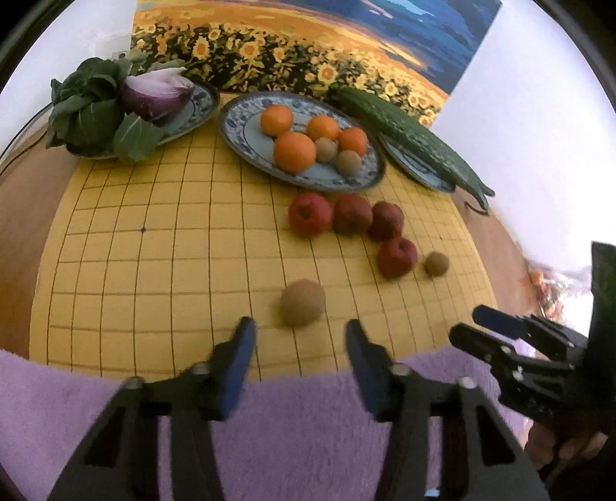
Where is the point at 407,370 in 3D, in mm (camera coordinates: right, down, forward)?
(41, 40, 75)

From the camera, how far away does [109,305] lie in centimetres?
10.6

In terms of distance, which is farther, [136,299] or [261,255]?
[261,255]

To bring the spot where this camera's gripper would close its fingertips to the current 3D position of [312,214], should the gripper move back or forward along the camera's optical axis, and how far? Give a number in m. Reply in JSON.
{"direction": "forward", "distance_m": 0.019}

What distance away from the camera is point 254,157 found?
0.591 feet

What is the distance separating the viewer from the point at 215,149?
184 millimetres

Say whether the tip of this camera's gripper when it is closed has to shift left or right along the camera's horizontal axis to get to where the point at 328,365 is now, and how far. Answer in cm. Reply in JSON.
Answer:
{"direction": "right", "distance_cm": 1.9}

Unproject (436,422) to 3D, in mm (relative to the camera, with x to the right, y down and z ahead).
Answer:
(105, 121, 125)

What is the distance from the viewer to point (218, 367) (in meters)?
0.078

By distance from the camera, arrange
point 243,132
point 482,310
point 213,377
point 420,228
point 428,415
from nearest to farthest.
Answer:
1. point 428,415
2. point 213,377
3. point 482,310
4. point 243,132
5. point 420,228

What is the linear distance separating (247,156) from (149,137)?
0.080 m

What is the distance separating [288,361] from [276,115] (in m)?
0.201

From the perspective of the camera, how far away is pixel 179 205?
0.150 meters

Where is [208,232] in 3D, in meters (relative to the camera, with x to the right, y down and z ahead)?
(-0.059, -0.021, 0.148)

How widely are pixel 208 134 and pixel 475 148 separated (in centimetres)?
46.4

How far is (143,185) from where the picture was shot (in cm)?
14.7

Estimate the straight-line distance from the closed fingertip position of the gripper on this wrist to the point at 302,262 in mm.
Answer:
46

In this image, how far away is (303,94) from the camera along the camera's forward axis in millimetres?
273

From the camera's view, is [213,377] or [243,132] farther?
[243,132]

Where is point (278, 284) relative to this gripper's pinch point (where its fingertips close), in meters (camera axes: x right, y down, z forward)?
(-0.012, -0.021, 0.017)

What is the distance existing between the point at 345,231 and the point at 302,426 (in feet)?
0.445

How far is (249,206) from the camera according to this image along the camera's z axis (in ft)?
0.550

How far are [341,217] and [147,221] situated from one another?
0.139 m

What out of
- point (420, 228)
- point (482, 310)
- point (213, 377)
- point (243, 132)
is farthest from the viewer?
point (420, 228)

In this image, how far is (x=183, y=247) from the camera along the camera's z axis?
138mm

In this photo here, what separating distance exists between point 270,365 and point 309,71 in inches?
13.35

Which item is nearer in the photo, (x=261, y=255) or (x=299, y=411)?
(x=299, y=411)
